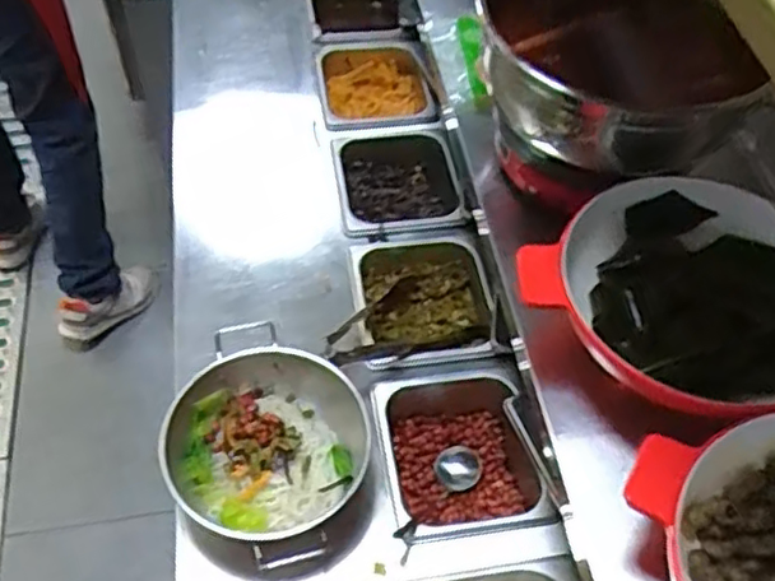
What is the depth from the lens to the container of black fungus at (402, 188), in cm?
108.3
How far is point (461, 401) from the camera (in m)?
0.793
